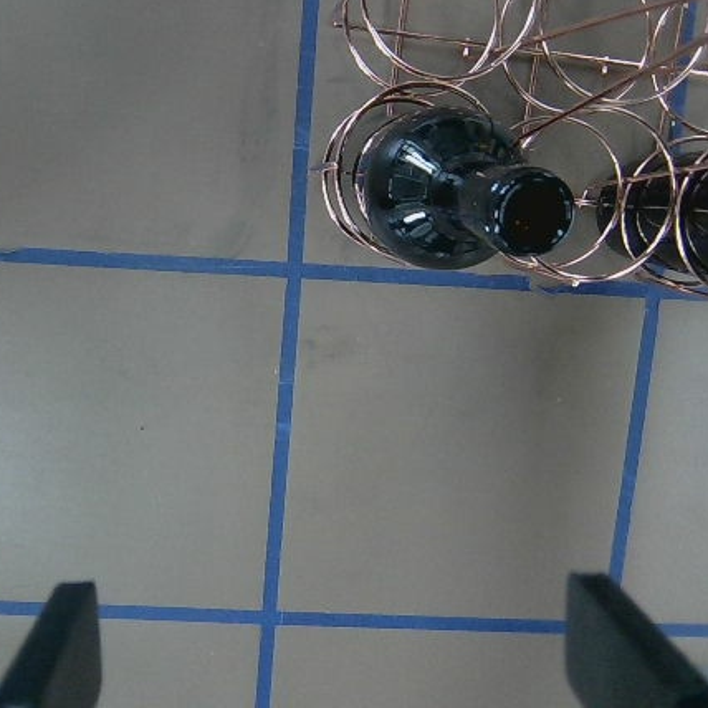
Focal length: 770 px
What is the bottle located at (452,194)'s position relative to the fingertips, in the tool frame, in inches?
2.3 inches to the right; 3.4 inches up; 5.8 inches forward

